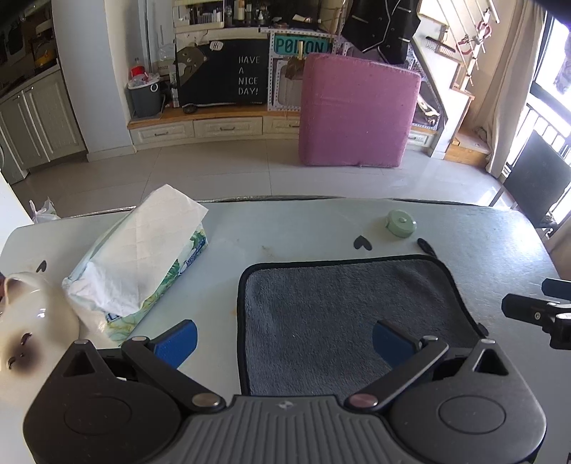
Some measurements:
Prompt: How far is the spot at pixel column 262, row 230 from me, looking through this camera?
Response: 1.2 feet.

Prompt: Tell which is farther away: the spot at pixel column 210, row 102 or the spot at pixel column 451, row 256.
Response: The spot at pixel column 210, row 102.

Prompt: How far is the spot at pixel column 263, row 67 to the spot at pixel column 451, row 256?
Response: 5.4 feet.

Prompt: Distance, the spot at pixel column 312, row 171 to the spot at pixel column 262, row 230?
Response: 4.5 feet.

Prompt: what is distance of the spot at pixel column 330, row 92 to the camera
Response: 4.2 feet.

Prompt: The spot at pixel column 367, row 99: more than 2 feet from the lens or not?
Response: Yes.

